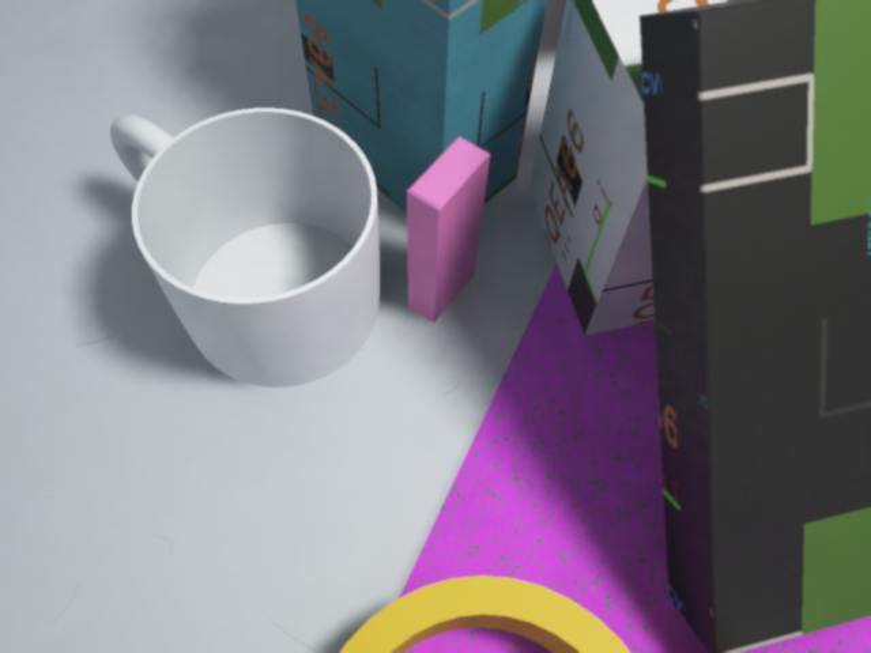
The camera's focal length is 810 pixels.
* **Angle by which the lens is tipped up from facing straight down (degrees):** 29
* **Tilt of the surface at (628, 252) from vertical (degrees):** 0
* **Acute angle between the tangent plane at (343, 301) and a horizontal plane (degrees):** 89
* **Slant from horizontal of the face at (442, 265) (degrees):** 90
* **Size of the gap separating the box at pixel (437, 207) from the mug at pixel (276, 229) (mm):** 9
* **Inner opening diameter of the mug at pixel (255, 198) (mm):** 70
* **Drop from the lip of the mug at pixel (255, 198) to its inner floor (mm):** 59
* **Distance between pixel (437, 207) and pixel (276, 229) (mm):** 98
